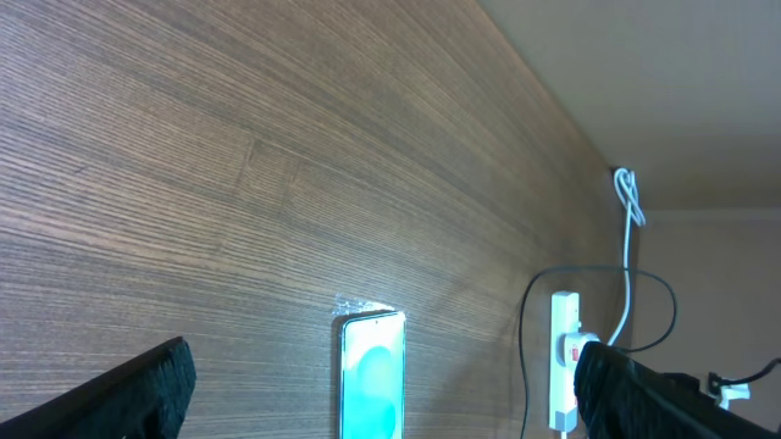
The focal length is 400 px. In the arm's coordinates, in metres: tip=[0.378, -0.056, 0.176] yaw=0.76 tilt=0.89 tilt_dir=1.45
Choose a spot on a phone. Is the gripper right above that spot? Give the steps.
Phone: pixel (372, 333)
Where the gripper would land: (166, 289)
Offset right in the picture ≈ 0.160 m
Offset up in the picture ≈ -0.048 m
Picture right, in the arm's axes = (cos(yaw), sin(yaw)) = (cos(0.76), sin(0.76)) = (0.725, 0.689)
Picture up, in the arm's axes = (-sin(yaw), cos(yaw)) = (-0.689, 0.725)
Move = offset right × picture right + offset up × picture up = 0.160 × (0.725, 0.689) + (-0.048) × (-0.689, 0.725) = (0.149, 0.075) m
Goal = tip + move = (0.378, -0.056) + (0.149, 0.075) = (0.527, 0.019) m
Distance to move = √(0.149² + 0.075²) = 0.167 m
Lined up (within 0.02 m)? 0.167 ≥ 0.02, so no
